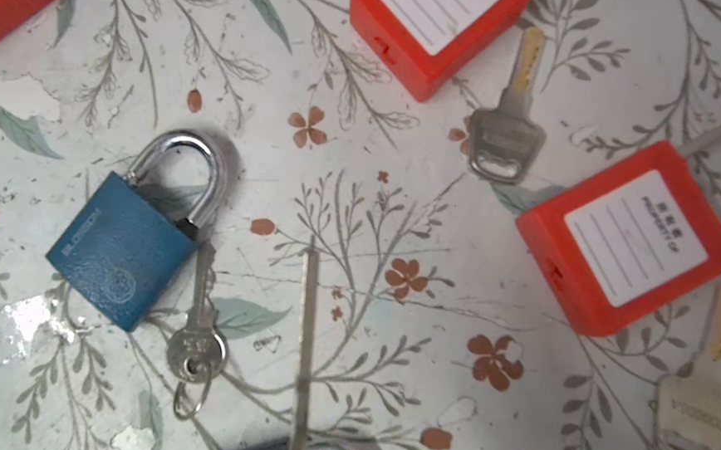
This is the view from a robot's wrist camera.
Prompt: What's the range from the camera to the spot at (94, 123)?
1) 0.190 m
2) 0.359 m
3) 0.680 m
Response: 1

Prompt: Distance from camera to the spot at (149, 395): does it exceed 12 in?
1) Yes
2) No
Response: 2

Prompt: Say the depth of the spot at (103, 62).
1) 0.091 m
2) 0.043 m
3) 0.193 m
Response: 3

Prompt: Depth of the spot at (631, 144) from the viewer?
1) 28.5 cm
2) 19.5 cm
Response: 2

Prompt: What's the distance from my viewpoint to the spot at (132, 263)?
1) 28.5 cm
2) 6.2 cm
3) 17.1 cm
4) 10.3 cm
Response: 3

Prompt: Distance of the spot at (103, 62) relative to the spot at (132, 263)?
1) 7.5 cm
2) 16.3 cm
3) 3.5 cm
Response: 1

